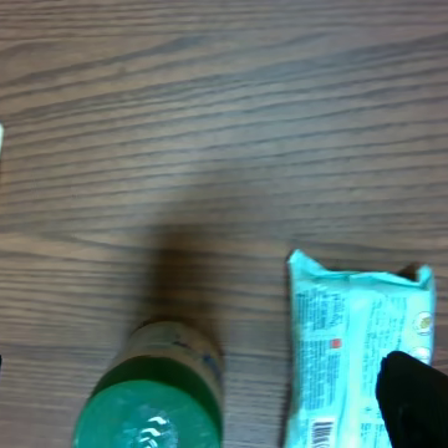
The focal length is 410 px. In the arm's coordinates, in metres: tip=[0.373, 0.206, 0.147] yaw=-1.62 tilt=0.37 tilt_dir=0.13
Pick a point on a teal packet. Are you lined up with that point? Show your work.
Teal packet: at (362, 311)
Going straight down, the gripper lands at: (205, 262)
Gap right in the image ≈ 0.085 m
Gap up in the image ≈ -0.021 m
Image right, in the arm's axes = (cos(yaw), sin(yaw)) = (cos(-1.62), sin(-1.62)) = (-0.049, -0.999)
Image up, in the arm's axes = (-sin(yaw), cos(yaw)) = (0.999, -0.049)
Move = gap right * image right + gap up * image up = 0.085 * (-0.049, -0.999) + (-0.021) * (0.999, -0.049) = (-0.025, -0.084) m
Goal = tip + move = (0.373, 0.206) + (-0.025, -0.084) = (0.348, 0.122) m
Length of the move = sqrt((-0.025)^2 + (-0.084)^2) = 0.088 m
Lined up (within 0.02 m)? 0.088 >= 0.02, so no
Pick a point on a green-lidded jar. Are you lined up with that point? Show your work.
Green-lidded jar: at (156, 402)
Going straight down, the gripper lands at: (205, 262)
Gap right in the image ≈ -0.018 m
Gap up in the image ≈ -0.044 m
Image right, in the arm's axes = (cos(yaw), sin(yaw)) = (cos(-1.62), sin(-1.62)) = (-0.049, -0.999)
Image up, in the arm's axes = (-sin(yaw), cos(yaw)) = (0.999, -0.049)
Move = gap right * image right + gap up * image up = -0.018 * (-0.049, -0.999) + (-0.044) * (0.999, -0.049) = (-0.043, 0.020) m
Goal = tip + move = (0.373, 0.206) + (-0.043, 0.020) = (0.330, 0.226) m
Length of the move = sqrt((-0.043)^2 + 0.020^2) = 0.047 m
Lined up (within 0.02 m)? 0.047 >= 0.02, so no
